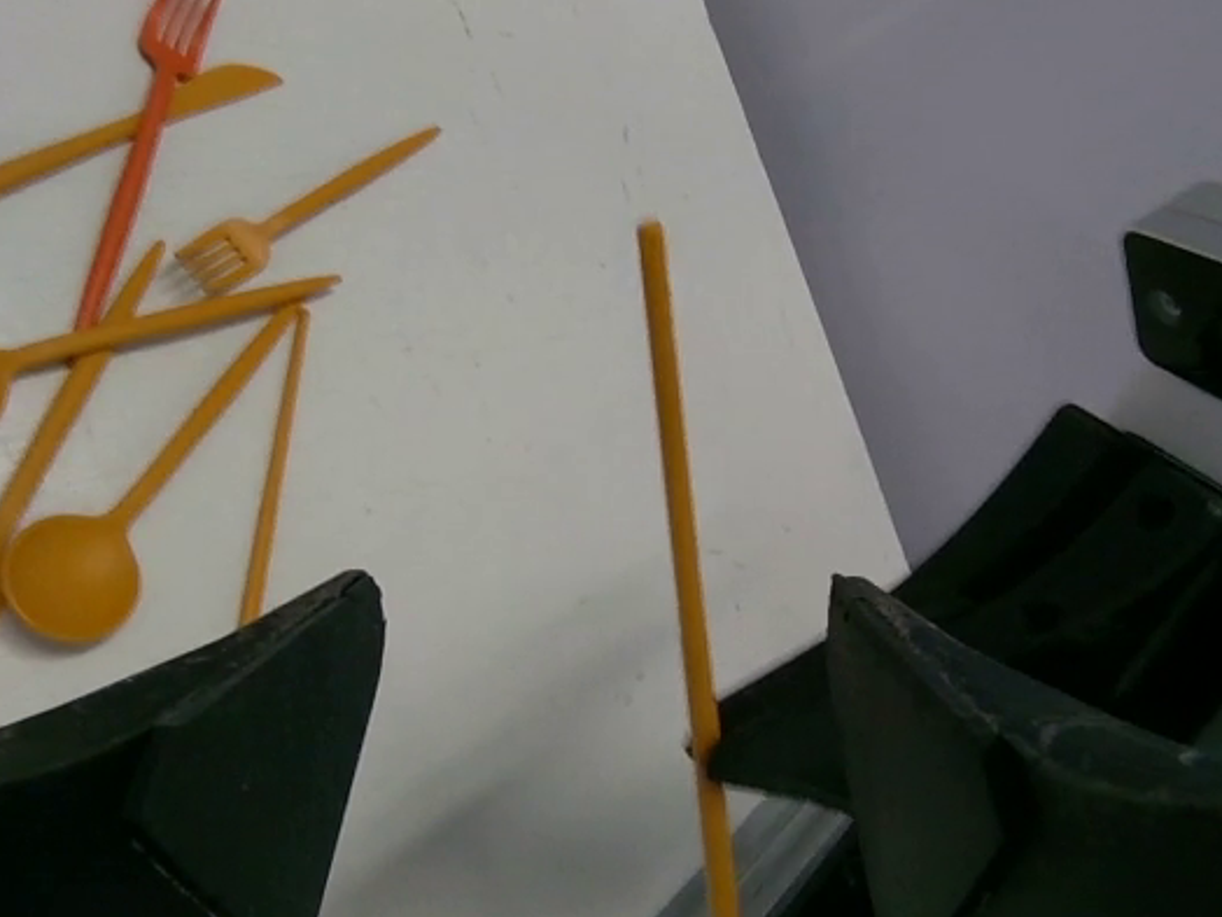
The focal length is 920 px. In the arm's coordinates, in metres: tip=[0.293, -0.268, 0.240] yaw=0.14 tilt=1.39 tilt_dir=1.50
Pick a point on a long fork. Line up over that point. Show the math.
Long fork: at (176, 26)
Going straight down, the gripper lands at: (92, 729)
Gap right in the image ≈ -0.035 m, ignoring height (the point only appears right of the landing spot because of the viewpoint)
Gap up in the image ≈ 0.270 m
Image right, in the arm's axes = (cos(yaw), sin(yaw)) = (cos(0.14), sin(0.14)) = (0.990, 0.140)
Image up, in the arm's axes = (-sin(yaw), cos(yaw)) = (-0.140, 0.990)
Move = gap right * image right + gap up * image up = -0.035 * (0.990, 0.140) + 0.270 * (-0.140, 0.990) = (-0.072, 0.262) m
New position = tip + move = (0.293, -0.268) + (-0.072, 0.262) = (0.221, -0.006) m
Length of the move = sqrt((-0.072)^2 + 0.262^2) = 0.272 m
Lined up before moving (within 0.02 m)? 0.272 >= 0.02, so no
